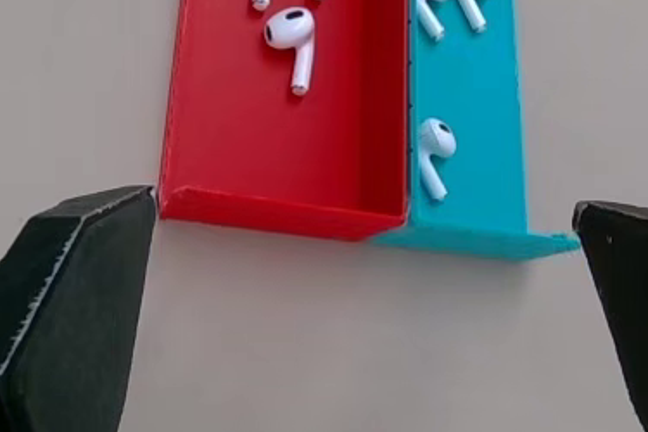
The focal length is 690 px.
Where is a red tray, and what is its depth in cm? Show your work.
Pixel: (256, 156)
Edges: (180, 1), (406, 27)
Size in pixels = √((406 - 180)² + (27 - 1)²) = 227 px
True size ≈ 8.1 cm
Depth = focal length × true size / size in pixels = 690 × 8.1 / 227 = 24.6 cm
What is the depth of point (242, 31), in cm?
24.5
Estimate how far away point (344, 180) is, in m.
0.25
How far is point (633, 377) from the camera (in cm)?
8.9
